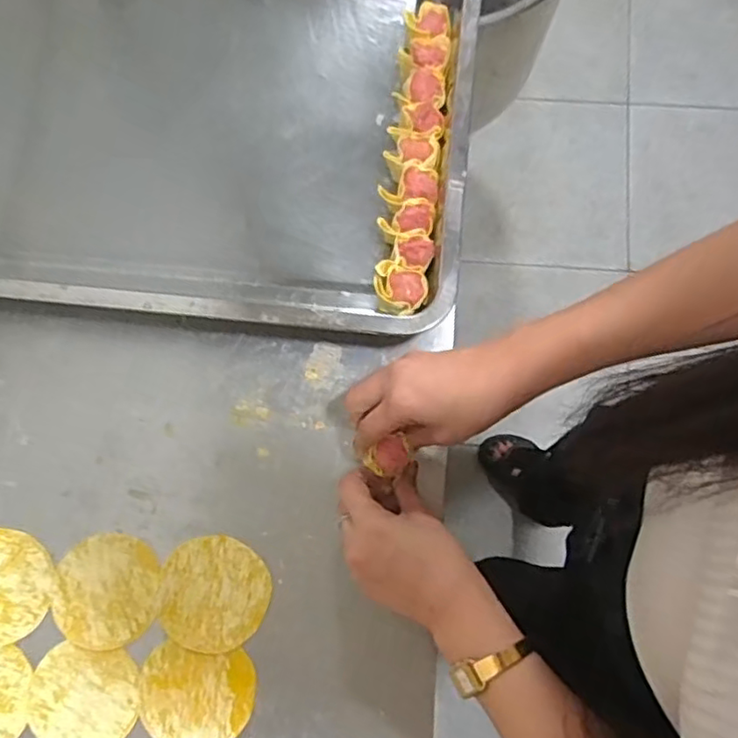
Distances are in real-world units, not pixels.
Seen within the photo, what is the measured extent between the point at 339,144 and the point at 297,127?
0.148ft

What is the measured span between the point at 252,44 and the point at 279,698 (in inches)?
22.01

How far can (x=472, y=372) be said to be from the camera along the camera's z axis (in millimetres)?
413

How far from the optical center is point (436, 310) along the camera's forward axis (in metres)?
0.472

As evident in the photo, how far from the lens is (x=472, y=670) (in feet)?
1.217

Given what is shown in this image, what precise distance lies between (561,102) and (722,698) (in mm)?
1461

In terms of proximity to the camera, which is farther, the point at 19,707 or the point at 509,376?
the point at 19,707

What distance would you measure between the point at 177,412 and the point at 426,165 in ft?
0.915

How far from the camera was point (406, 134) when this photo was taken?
20.80 inches

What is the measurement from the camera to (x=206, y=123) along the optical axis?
22.88 inches

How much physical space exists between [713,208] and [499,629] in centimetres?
129.3

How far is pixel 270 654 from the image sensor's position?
1.495 ft

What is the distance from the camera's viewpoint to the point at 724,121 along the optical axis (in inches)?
56.33

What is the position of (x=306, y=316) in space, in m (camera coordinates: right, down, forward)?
(-0.047, -0.037, 0.473)

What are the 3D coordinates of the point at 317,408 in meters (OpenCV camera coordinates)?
(-0.042, 0.033, 0.504)

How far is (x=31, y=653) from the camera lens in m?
0.455

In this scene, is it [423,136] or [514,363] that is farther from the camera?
[423,136]

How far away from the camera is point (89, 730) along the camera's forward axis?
44.1cm

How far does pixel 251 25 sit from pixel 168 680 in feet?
1.852

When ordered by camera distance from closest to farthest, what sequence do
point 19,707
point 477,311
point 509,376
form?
point 509,376
point 19,707
point 477,311

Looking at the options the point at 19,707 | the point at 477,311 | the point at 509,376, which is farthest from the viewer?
the point at 477,311

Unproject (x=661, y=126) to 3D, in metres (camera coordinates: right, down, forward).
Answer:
(0.630, -0.519, 1.435)

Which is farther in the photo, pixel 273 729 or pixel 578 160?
pixel 578 160
